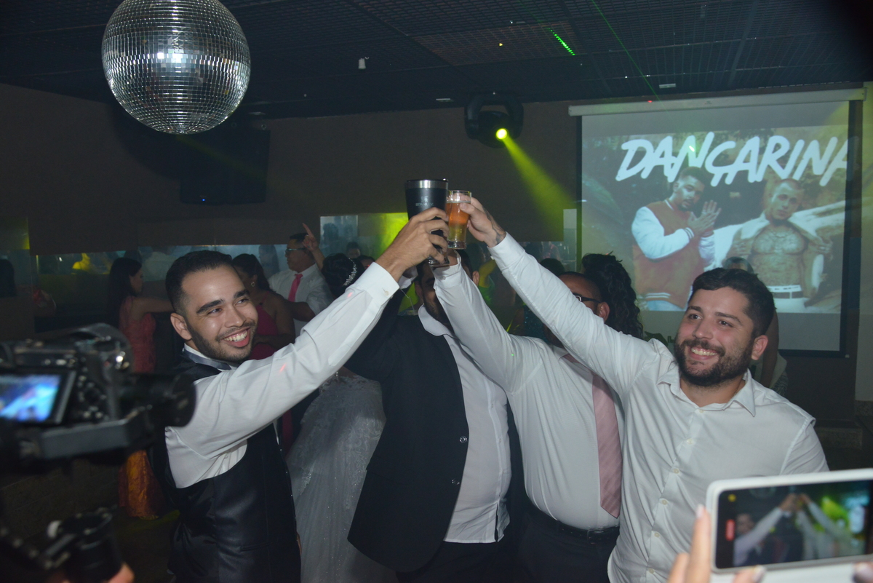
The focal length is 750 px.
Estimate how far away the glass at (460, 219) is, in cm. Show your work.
Endpoints: (459, 190), (453, 248)
Physical size ≈ 12.3 cm
Apparent size = √((459 − 453)² + (248 − 190)²) = 58 px
Distance = focal length × physical size ÷ apparent size = 750 × 12.3 ÷ 58 = 159.1 cm
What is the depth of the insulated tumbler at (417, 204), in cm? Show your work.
Endpoints: (431, 179), (431, 266)
Physical size ≈ 17.8 cm
Apparent size = 266 − 179 = 87 px
Distance = focal length × physical size ÷ apparent size = 750 × 17.8 ÷ 87 = 153.4 cm
